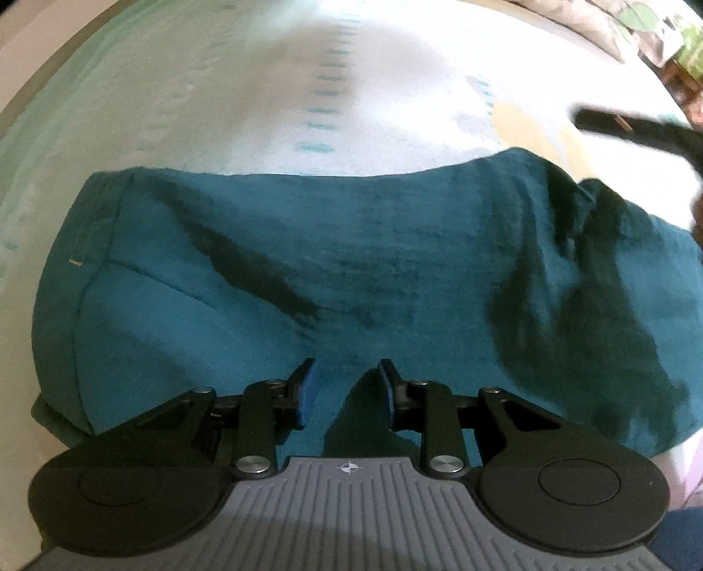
The spot at pixel column 396, row 233 sits 16.1 centimetres from the camera.
The range from the camera to the spot at pixel column 278, row 275 is 14.4 centimetres.
The z-distance from the camera to the spot at pixel column 196, row 84 is 22.7 centimetres.
The depth of the spot at pixel column 534, row 181 exceeds that of the spot at pixel column 446, row 318 by 2.5 centimetres.
As the crow flies, the spot at pixel column 446, row 318 to the spot at pixel column 534, row 181 is 11.4 centimetres.
Between the spot at pixel column 310, row 219 and the spot at pixel column 388, row 26, the one lying at greater depth is the spot at pixel column 388, row 26.
